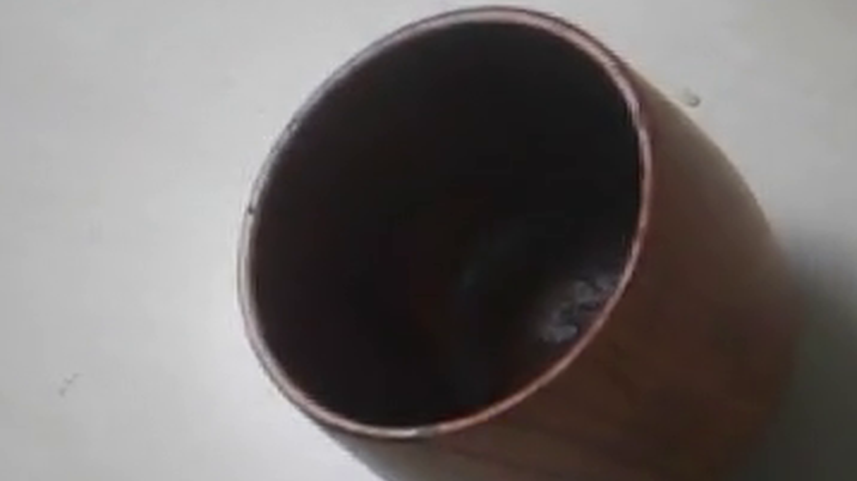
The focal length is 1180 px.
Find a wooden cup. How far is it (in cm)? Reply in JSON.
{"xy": [513, 281], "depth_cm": 22.6}
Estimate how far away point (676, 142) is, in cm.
15.9
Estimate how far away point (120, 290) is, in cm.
31.1
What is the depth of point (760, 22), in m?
0.236
